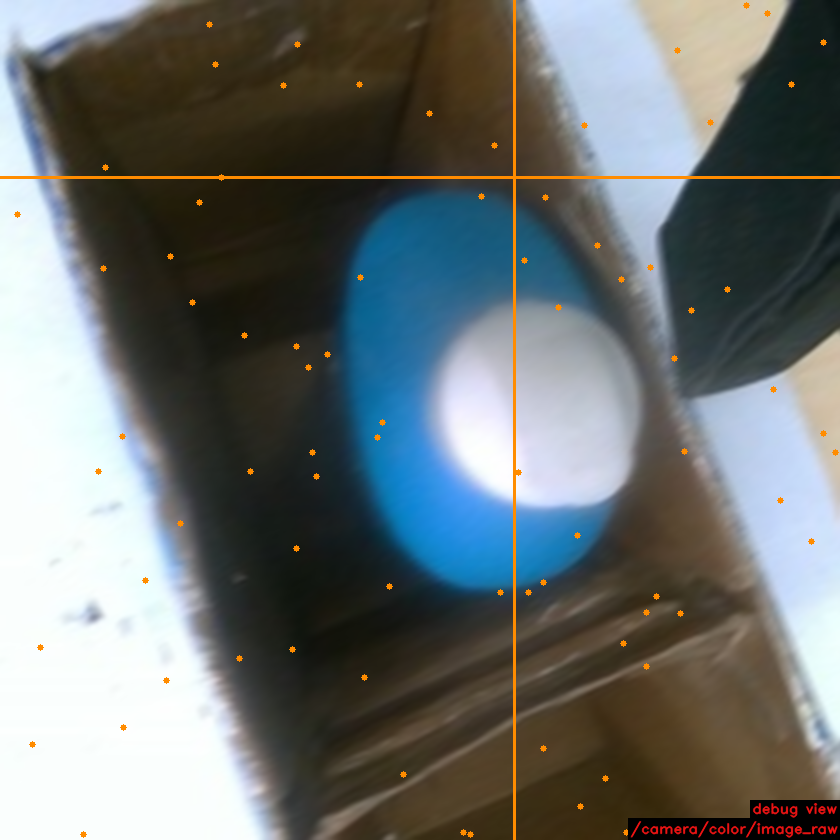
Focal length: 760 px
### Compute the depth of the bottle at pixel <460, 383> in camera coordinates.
11.8 cm

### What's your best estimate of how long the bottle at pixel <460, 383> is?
8.1 cm

